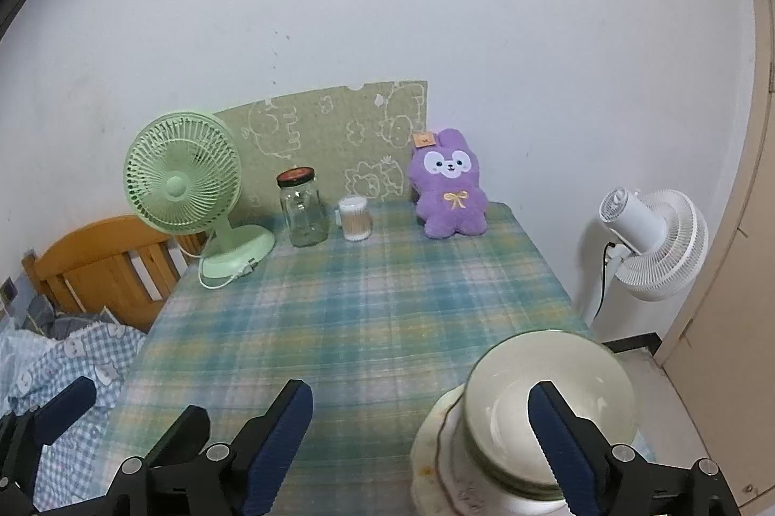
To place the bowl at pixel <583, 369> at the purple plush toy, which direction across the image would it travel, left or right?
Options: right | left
left
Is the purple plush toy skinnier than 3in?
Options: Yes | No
No
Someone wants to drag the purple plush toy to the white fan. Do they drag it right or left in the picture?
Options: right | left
right
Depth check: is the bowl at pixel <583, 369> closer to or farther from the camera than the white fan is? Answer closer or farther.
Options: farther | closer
closer
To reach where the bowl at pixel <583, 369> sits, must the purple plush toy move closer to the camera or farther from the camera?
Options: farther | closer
closer
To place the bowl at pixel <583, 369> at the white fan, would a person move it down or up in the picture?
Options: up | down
up
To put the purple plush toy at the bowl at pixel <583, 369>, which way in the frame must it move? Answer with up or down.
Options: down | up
down
